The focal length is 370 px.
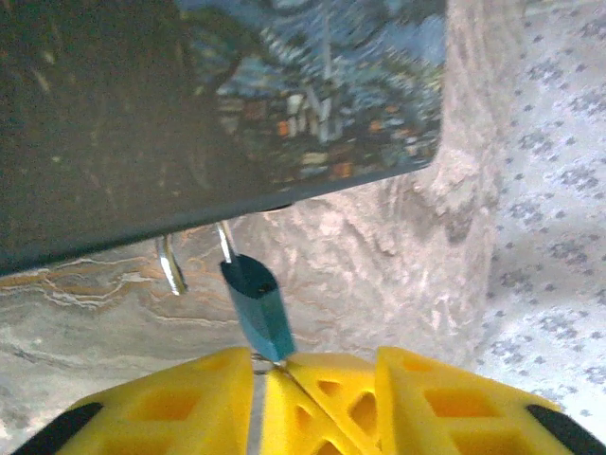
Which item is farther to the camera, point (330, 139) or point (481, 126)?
point (481, 126)

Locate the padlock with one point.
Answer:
(257, 301)

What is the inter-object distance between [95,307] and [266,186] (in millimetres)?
87

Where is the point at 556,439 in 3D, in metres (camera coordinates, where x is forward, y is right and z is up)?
(0.053, 0.036, -0.030)

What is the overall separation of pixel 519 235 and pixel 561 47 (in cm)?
31.1

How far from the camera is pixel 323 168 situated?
3.15 inches

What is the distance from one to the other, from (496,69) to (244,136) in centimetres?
51.6

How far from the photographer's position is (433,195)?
0.346 metres

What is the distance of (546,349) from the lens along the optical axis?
57.6 centimetres

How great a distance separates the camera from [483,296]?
0.562 metres

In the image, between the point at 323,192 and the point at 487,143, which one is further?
the point at 487,143

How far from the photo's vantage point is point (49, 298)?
0.109 metres

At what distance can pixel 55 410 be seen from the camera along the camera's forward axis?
0.373 feet

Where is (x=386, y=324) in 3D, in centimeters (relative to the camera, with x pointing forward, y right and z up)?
(29.8, 6.3, -7.7)

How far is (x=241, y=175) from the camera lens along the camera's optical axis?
0.207 feet

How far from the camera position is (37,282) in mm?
106

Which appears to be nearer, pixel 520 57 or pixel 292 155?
pixel 292 155

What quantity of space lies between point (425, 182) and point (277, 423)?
26.4 cm
